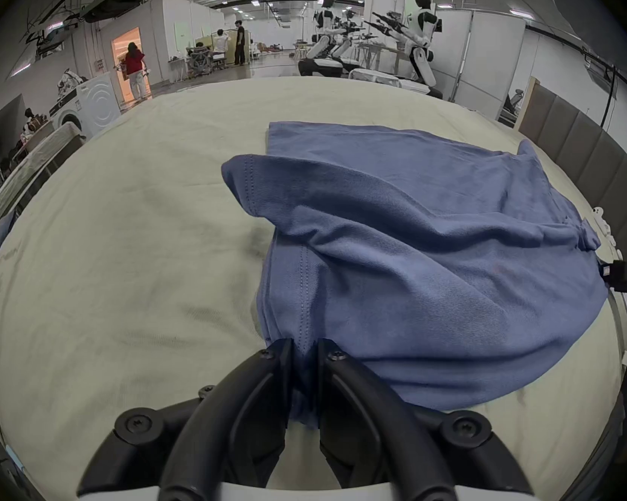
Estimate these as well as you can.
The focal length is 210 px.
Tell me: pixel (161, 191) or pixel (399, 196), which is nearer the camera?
pixel (399, 196)
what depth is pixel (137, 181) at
7.3 inches
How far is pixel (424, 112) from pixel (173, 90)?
221.1 inches
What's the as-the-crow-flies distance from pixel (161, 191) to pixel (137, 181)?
2.4 inches
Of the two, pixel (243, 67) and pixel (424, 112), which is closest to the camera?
pixel (424, 112)
